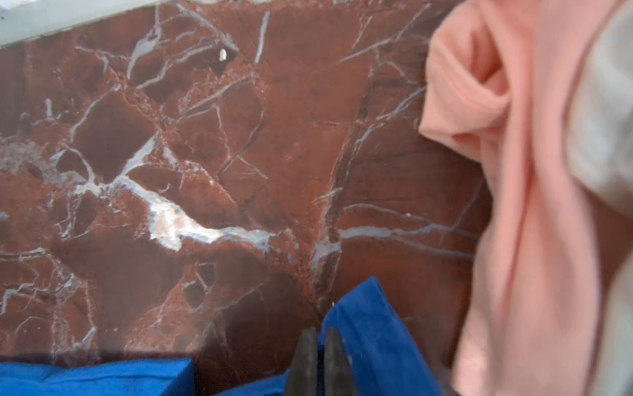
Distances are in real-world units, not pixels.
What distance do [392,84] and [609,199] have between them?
0.074 meters

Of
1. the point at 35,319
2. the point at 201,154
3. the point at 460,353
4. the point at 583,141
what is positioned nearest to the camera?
the point at 583,141

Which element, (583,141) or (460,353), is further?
(460,353)

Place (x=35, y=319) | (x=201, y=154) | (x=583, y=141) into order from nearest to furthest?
1. (x=583, y=141)
2. (x=201, y=154)
3. (x=35, y=319)

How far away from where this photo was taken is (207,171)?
12.5 cm

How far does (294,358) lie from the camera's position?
78 millimetres

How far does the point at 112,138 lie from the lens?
133 mm

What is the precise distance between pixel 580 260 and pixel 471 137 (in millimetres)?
49

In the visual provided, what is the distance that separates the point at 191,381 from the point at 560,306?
15.0 cm

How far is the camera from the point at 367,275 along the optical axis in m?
0.113

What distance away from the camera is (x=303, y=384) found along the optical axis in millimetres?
68

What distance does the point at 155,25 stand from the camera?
126 mm

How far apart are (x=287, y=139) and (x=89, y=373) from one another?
154 millimetres

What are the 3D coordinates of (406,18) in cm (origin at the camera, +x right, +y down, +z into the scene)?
(3.7, -6.9, 10.6)

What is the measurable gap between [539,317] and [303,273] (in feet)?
0.266

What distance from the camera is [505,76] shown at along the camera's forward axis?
7.5cm

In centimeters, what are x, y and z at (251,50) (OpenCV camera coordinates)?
(-2.9, -6.3, 11.8)

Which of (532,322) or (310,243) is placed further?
(310,243)

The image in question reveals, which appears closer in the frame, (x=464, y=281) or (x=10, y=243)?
(x=464, y=281)

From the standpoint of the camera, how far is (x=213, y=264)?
126mm

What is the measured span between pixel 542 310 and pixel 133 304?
0.551 feet

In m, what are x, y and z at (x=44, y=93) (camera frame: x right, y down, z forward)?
(-0.146, -0.053, 0.140)

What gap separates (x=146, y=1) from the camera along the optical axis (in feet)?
0.419
